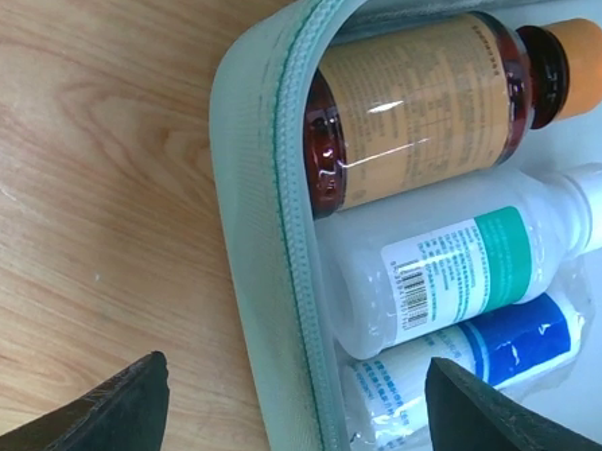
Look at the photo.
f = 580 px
lateral gap from the gripper to the orange cap at (585, 67):
right by 8 cm
measured depth of the orange cap at (585, 67):
17 cm
fingertip-to-green label at (474, 263) lateral offset:
right by 5 cm
the green label at (474, 263) forward separation from fingertips along the approach axis:
3 cm
